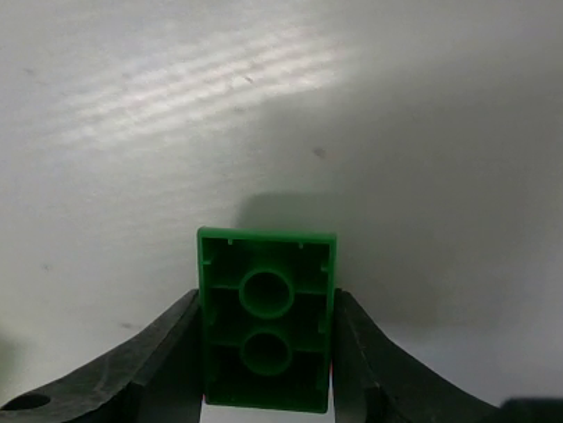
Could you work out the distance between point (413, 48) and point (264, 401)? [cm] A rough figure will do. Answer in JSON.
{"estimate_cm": 9}
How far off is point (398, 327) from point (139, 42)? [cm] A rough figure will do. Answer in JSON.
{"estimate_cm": 10}
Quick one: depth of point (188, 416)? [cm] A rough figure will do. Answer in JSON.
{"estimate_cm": 11}
